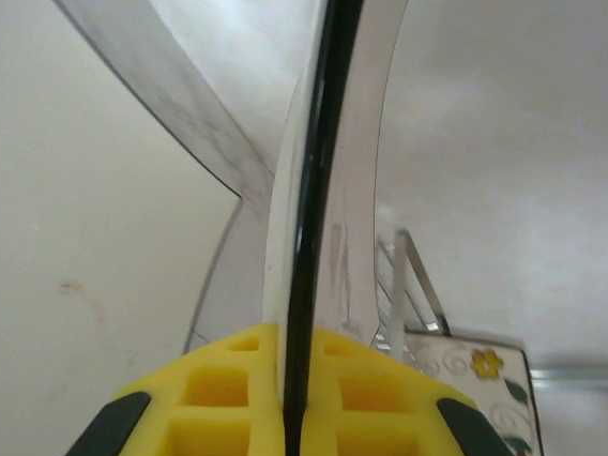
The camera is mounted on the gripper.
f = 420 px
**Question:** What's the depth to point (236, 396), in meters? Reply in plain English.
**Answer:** The distance from the camera to point (236, 396) is 0.07 m.

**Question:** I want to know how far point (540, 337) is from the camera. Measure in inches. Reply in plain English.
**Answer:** Point (540, 337) lies at roughly 27 in from the camera.

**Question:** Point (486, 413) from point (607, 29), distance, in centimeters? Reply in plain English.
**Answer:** As the crow flies, point (486, 413) to point (607, 29) is 53 cm.

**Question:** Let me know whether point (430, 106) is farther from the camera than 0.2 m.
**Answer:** yes

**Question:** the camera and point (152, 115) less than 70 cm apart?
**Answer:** yes

